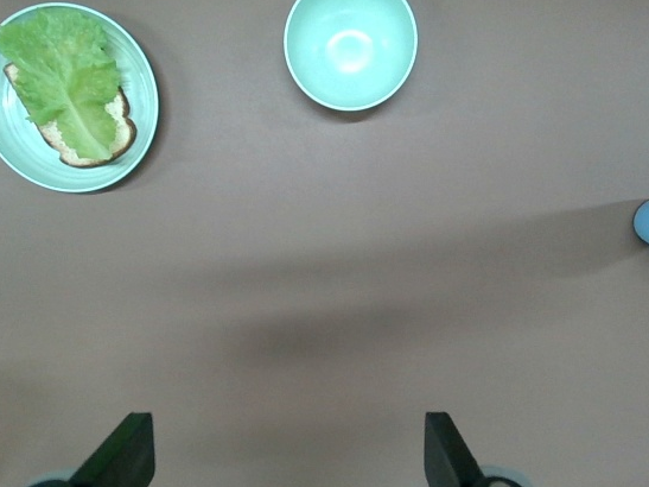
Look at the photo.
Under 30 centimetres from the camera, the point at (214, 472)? No.
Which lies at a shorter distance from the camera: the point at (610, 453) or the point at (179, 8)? The point at (179, 8) is nearer.
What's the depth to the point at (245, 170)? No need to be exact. I'd say 54 centimetres.
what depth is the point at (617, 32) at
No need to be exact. Maybe 52 centimetres.
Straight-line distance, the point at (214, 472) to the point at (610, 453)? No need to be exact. Somewhere around 52 centimetres.
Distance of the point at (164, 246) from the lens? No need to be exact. 55 centimetres.
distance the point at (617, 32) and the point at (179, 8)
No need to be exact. About 49 centimetres apart.
